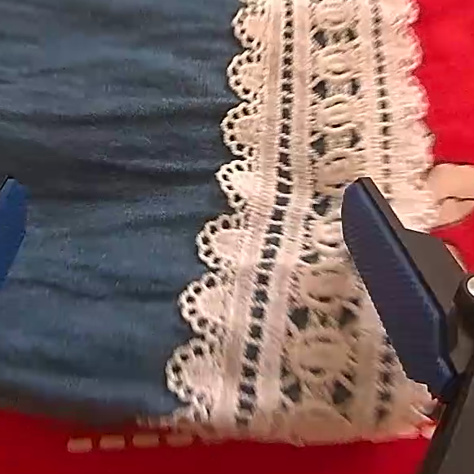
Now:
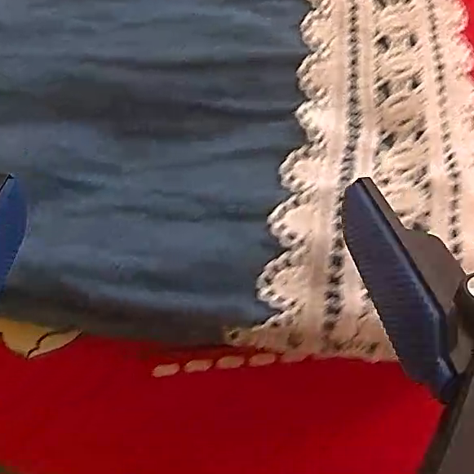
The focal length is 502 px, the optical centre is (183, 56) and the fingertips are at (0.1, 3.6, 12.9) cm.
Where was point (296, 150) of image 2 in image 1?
[215, 219]
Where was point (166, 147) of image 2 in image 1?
[77, 213]
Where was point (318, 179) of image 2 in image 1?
[238, 254]
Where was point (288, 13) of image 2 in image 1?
[215, 54]
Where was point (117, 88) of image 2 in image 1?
[24, 146]
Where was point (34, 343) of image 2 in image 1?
out of view
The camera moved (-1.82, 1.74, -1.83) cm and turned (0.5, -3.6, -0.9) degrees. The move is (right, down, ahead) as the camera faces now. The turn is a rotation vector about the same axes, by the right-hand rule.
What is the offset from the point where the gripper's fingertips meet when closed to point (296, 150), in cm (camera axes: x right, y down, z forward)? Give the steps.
Match in image 1: (215, 219)
Lens distortion: small
With the camera's turn undone = (215, 219) rotated by (-0.5, 3.6, 0.9) degrees = (244, 226)
Shift in y = 226 - 150 = 76 px
Pixels from centre = 226 - 56 = 170 px
Depth = (focal length * move down - pixels from centre * move ahead) / shift = (502 * 1.74 - 170 * (-1.83)) / 76 = (873.48 - (-311.1)) / 76 = 1184.58 / 76 = 15.6 cm
Right of the camera = (x - centre x) * depth / focal length = (296 - 183) * 15.6 / 502 = 3.5 cm
Down from the camera = (y - centre y) * depth / focal length = (150 - 56) * 15.6 / 502 = 2.9 cm
From the fingertips = (right, down, depth) - fingertips = (3.5, 2.9, 15.6) - (0.1, 3.6, 12.9) = (3.4, -0.7, 2.7) cm
Would the fingertips close on that exact spot? no
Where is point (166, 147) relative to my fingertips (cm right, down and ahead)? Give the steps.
Match in image 1: (77, 213)
Lens distortion: too large to triangulate
Estimated depth ~ 15.7 cm
Right of the camera = (x - centre x) * depth / focal length = (166 - 183) * 15.7 / 502 = -0.5 cm
Down from the camera = (y - centre y) * depth / focal length = (147 - 56) * 15.7 / 502 = 2.8 cm
From the fingertips = (right, down, depth) - fingertips = (-0.5, 2.8, 15.7) - (0.1, 3.6, 12.9) = (-0.6, -0.8, 2.8) cm
Would the fingertips close on that exact spot? no
